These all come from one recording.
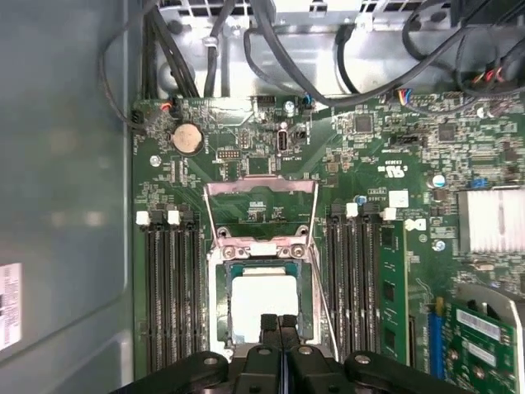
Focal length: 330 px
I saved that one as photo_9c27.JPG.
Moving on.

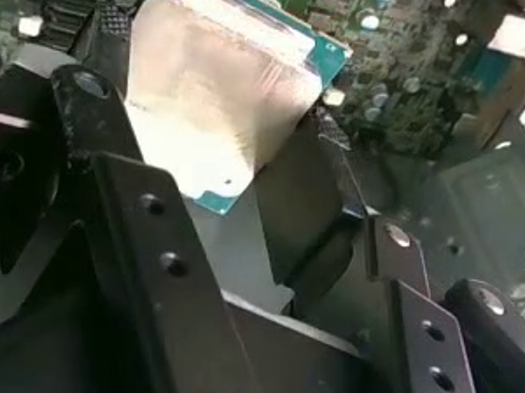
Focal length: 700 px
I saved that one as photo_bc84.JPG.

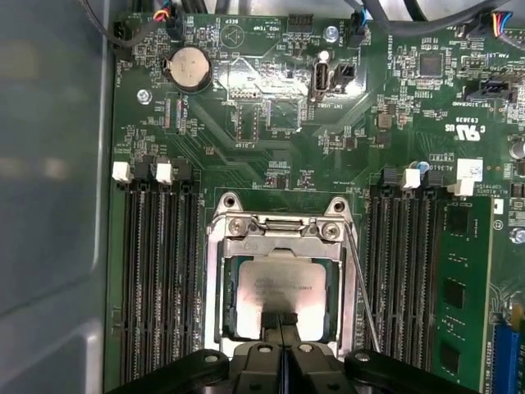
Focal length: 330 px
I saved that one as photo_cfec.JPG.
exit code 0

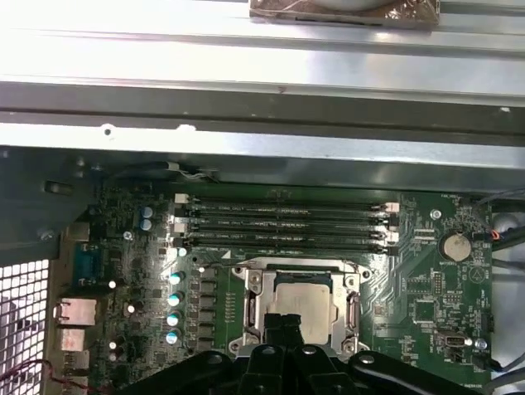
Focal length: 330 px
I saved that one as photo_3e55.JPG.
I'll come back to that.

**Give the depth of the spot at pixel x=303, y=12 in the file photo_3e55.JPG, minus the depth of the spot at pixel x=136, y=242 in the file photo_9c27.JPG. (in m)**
0.046 metres

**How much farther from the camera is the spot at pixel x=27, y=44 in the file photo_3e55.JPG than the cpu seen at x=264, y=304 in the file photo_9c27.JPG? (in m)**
0.057 metres

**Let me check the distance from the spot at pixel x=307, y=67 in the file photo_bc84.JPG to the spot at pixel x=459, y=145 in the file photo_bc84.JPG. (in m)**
0.234 metres

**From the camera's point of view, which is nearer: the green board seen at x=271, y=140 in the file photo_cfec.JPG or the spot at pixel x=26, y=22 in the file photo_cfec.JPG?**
the spot at pixel x=26, y=22 in the file photo_cfec.JPG

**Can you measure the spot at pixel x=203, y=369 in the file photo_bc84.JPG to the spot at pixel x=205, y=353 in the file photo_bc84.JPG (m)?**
0.002 metres

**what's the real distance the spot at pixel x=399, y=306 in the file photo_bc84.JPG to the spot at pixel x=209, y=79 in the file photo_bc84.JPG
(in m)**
0.064 metres

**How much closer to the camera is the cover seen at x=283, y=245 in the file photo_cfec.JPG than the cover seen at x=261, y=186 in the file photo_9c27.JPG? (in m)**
0.068 metres

